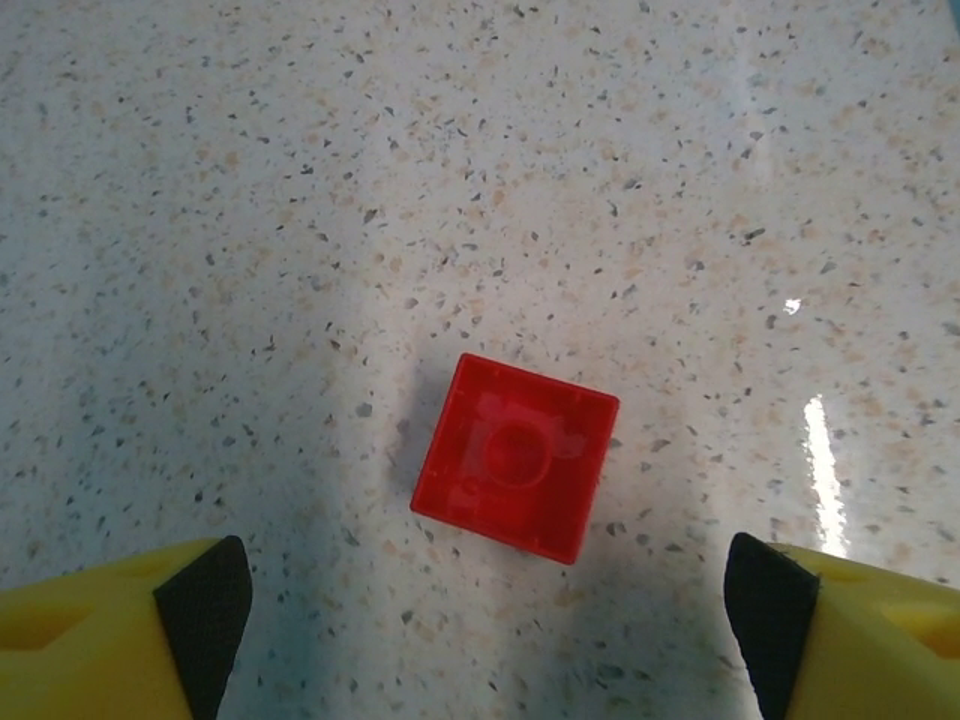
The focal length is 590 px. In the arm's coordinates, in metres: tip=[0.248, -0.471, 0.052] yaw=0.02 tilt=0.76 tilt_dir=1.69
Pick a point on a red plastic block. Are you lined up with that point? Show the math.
Red plastic block: pixel (521, 438)
Going straight down, the gripper lands at: (504, 561)
Gap right in the picture ≈ 0.005 m
Gap up in the picture ≈ 0.023 m
Picture right, in the arm's axes = (cos(yaw), sin(yaw)) = (cos(0.02), sin(0.02)) = (1.000, 0.020)
Picture up, in the arm's axes = (-sin(yaw), cos(yaw)) = (-0.020, 1.000)
Move = gap right × picture right + gap up × picture up = 0.005 × (1.000, 0.020) + 0.023 × (-0.020, 1.000) = (0.005, 0.023) m
Goal = tip + move = (0.248, -0.471) + (0.005, 0.023) = (0.253, -0.448) m
Length of the move = √(0.005² + 0.023²) = 0.024 m
Lined up (within 0.02 m)? 0.024 ≥ 0.02, so no
